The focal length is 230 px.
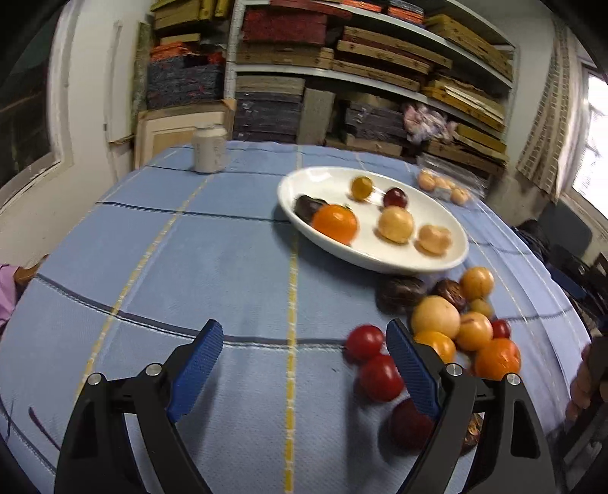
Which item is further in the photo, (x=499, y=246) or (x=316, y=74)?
(x=316, y=74)

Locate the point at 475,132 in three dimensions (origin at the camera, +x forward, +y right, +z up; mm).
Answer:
(1076, 1133, 844)

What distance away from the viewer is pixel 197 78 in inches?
39.61

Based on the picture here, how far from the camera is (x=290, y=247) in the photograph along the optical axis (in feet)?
0.83

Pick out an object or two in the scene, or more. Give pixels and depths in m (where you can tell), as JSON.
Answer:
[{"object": "drink can", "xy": [208, 150], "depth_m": 0.363}, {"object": "dark fruit", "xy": [306, 206], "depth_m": 0.266}, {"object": "white plate", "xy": [448, 224]}]

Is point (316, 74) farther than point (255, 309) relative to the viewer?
Yes

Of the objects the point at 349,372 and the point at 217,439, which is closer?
the point at 217,439

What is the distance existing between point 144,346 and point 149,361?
14 millimetres

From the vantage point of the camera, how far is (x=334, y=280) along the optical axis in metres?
0.22

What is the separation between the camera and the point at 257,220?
0.940 feet

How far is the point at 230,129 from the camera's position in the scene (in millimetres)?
1167

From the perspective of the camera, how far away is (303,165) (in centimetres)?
47.5

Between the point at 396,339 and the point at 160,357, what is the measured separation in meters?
0.16

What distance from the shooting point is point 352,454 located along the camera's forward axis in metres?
0.10

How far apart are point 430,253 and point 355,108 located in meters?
1.26

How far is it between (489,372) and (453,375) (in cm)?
11.4

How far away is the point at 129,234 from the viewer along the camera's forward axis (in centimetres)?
22.8

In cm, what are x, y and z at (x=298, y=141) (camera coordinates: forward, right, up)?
(130.2, -4.3, 71.5)
